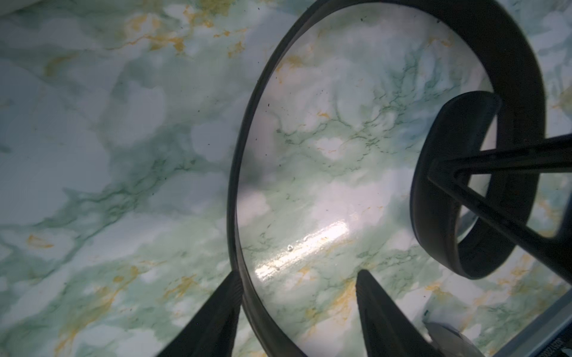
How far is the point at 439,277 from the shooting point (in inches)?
8.18

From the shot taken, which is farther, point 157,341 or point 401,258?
point 401,258

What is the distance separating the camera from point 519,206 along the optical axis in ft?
0.671

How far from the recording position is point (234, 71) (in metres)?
0.133

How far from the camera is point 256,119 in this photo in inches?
5.53

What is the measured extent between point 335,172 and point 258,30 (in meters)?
0.110

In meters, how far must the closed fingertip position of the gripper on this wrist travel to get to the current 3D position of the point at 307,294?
0.087

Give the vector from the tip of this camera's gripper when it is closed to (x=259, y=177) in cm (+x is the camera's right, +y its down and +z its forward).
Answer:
(-2.6, -4.4, 5.0)

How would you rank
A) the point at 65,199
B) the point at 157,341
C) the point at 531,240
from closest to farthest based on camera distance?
the point at 531,240, the point at 65,199, the point at 157,341

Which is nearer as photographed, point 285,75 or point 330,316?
point 285,75

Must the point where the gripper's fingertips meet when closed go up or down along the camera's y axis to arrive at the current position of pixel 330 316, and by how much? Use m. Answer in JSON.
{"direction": "down", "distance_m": 0.072}

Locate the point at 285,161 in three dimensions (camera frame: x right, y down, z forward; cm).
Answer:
(-0.7, -0.4, 14.9)

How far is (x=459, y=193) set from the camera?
0.412ft

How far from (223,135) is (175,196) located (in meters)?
0.048

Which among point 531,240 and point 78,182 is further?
point 78,182

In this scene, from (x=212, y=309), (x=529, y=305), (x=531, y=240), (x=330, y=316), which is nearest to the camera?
(x=212, y=309)

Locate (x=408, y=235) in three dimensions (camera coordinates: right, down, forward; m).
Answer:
(0.108, 0.060, 0.190)

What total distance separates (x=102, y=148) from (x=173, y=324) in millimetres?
119

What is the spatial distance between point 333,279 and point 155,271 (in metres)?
0.135

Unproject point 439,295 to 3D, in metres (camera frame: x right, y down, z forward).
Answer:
(0.151, 0.127, 0.211)

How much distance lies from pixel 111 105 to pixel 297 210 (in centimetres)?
13.4

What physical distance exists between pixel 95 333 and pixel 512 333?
0.438 m

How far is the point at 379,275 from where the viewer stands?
0.186 m

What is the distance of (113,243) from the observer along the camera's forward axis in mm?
124

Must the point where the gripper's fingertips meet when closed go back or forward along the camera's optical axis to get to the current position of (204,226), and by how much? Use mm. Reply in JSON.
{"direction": "forward", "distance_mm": 43}

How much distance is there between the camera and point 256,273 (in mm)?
152

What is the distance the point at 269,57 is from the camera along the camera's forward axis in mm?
138
